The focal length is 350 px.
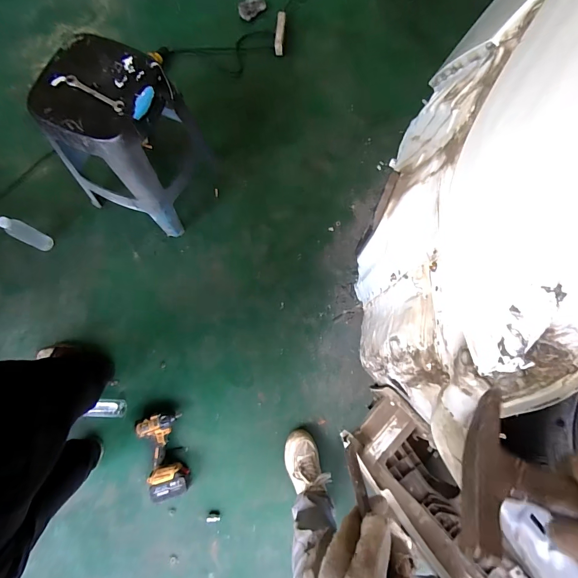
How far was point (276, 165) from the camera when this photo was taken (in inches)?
52.05

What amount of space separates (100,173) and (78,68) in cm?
29.1

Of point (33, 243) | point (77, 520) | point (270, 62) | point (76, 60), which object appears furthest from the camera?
point (270, 62)

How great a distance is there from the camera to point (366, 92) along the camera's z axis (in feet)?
4.682

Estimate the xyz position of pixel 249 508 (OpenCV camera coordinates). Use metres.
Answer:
(-0.127, 0.702, 1.127)

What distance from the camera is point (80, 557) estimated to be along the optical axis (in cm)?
108.6

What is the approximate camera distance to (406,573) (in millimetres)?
313

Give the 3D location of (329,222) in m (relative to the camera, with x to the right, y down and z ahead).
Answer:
(0.152, -0.249, 1.323)

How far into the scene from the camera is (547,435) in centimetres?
67.4

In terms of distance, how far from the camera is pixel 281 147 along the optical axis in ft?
4.319

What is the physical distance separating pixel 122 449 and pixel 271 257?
0.809 m

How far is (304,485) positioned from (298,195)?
97.9cm

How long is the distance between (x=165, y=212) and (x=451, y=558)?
1.156 meters

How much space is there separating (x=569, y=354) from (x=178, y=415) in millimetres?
1122

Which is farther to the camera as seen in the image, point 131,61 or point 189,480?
point 189,480

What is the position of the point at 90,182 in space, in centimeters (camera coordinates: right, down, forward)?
(-63.9, -34.3, 113.8)

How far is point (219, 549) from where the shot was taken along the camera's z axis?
1.105 meters

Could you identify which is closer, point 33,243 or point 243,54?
point 33,243

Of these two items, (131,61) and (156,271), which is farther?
(156,271)

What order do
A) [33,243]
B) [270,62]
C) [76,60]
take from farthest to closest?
[270,62], [33,243], [76,60]

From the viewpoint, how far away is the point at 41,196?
1323 mm

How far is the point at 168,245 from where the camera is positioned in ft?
4.241

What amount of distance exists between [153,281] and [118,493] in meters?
0.696
